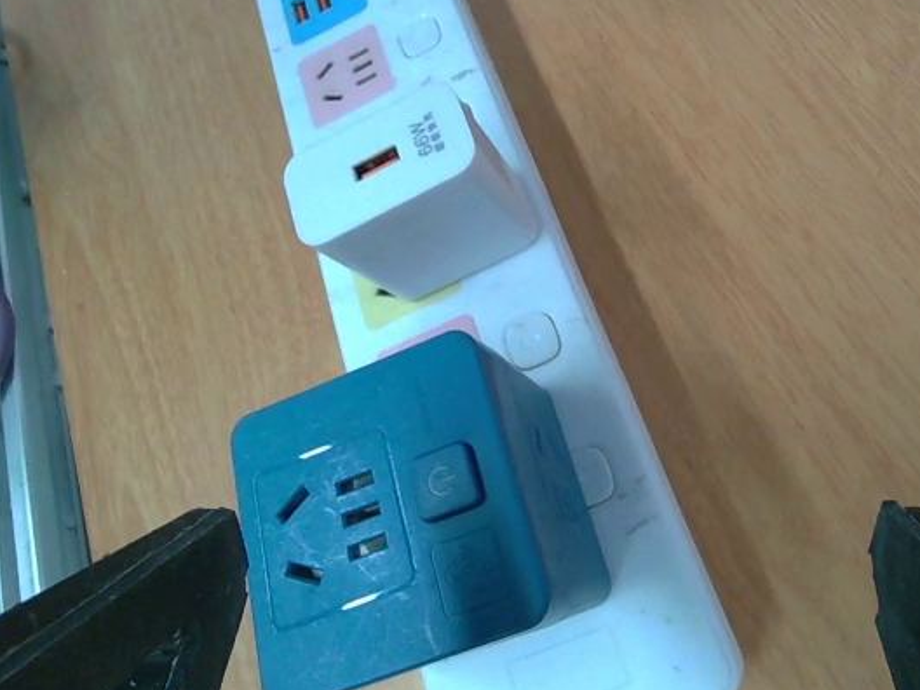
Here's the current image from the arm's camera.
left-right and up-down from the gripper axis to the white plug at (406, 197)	3.6 centimetres to the left, 2.3 centimetres up.
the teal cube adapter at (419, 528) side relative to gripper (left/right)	Left.
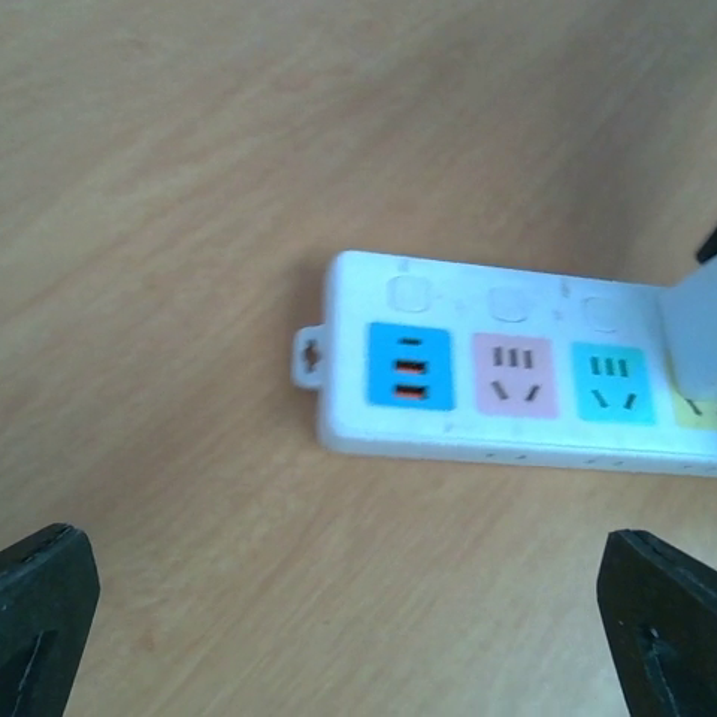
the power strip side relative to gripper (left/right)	Right.
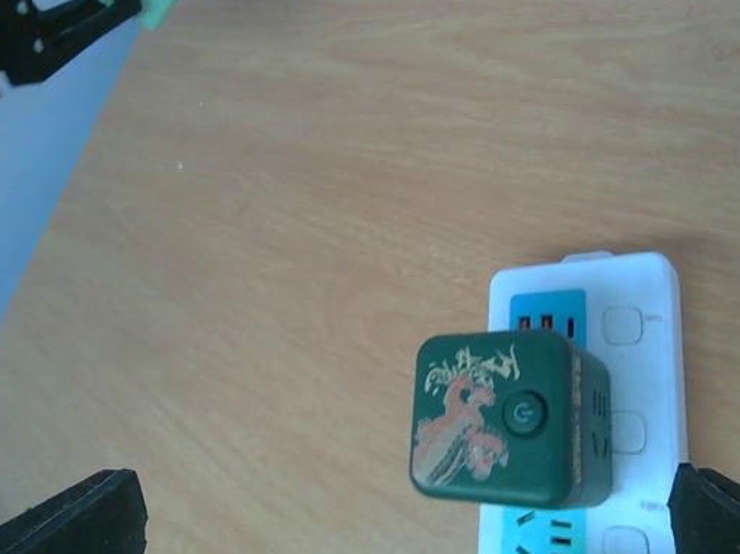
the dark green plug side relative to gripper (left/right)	Right.
